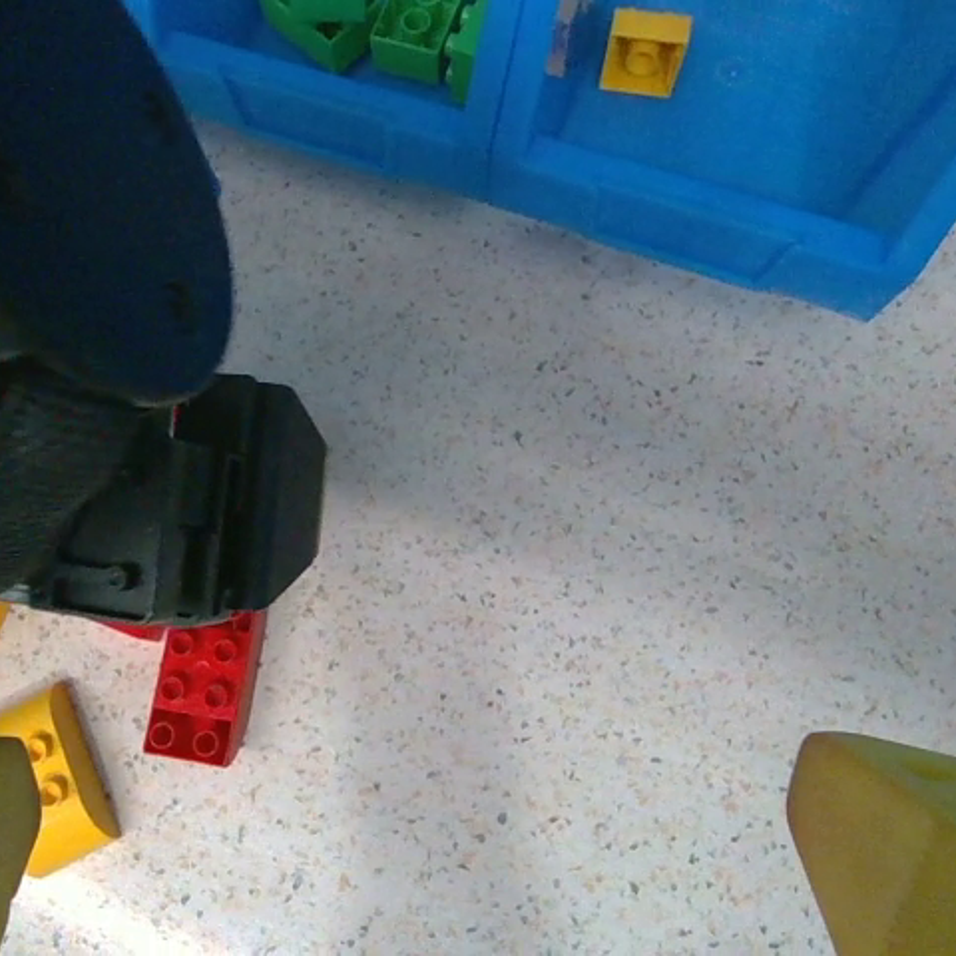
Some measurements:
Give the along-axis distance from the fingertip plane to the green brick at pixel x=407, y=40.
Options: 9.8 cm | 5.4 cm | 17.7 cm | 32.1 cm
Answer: 32.1 cm
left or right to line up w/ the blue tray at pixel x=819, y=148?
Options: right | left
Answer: right
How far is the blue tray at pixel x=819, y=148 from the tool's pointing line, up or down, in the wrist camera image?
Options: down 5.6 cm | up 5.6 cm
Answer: up 5.6 cm
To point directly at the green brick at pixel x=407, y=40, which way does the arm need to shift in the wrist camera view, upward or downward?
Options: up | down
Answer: up
